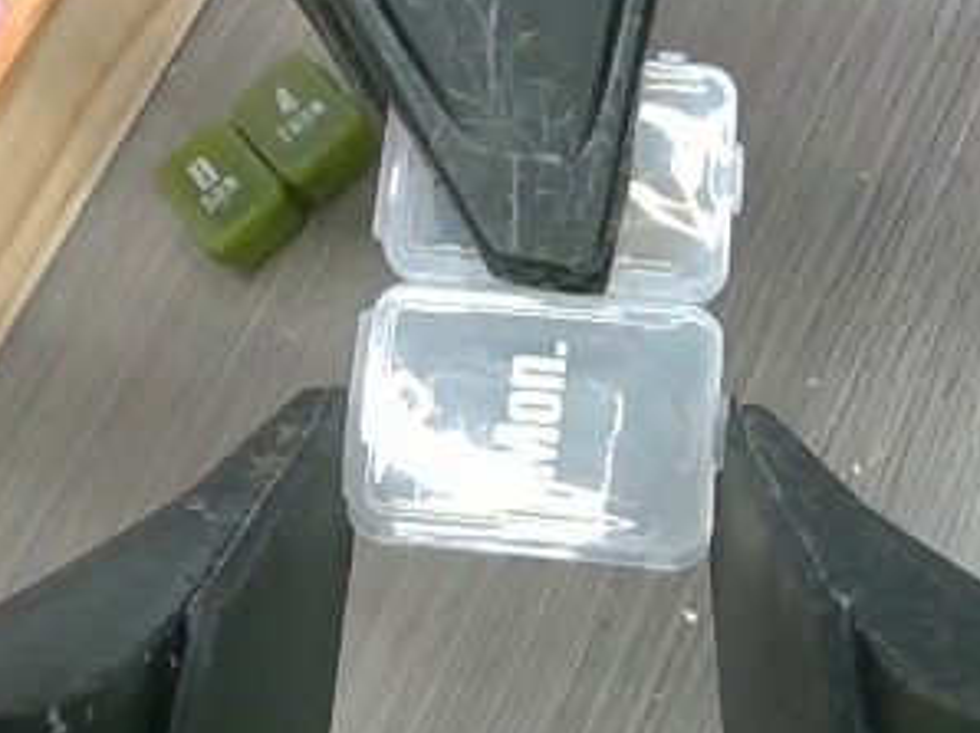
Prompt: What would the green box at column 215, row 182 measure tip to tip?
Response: 4.3 cm

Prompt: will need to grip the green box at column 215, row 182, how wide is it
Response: 2.8 cm

